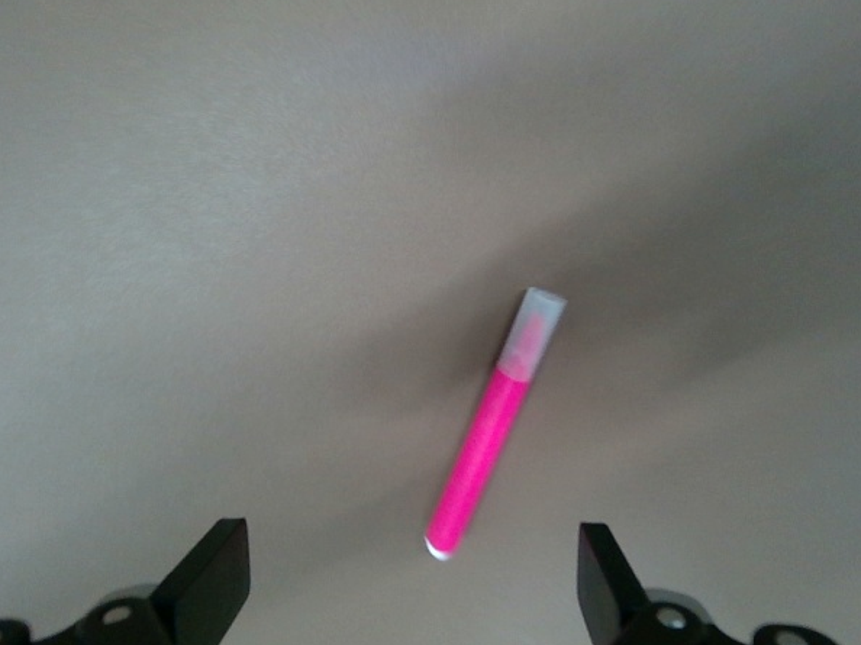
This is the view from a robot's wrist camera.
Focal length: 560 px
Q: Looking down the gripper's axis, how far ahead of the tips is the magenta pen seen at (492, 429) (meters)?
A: approximately 0.07m
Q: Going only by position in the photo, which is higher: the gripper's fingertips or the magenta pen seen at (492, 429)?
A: the magenta pen seen at (492, 429)
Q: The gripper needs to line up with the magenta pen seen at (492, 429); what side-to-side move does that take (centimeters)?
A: right 3cm
